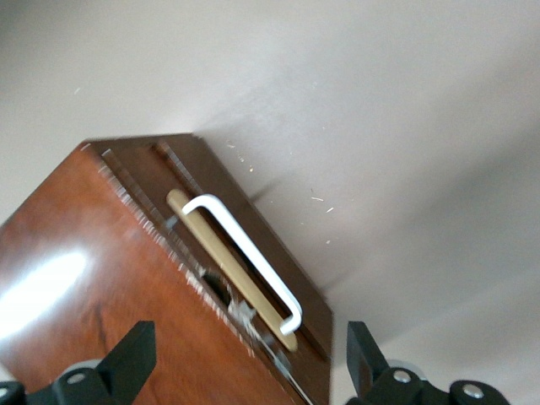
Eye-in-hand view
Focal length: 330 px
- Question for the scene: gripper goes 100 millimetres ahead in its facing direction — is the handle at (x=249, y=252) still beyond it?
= Yep.
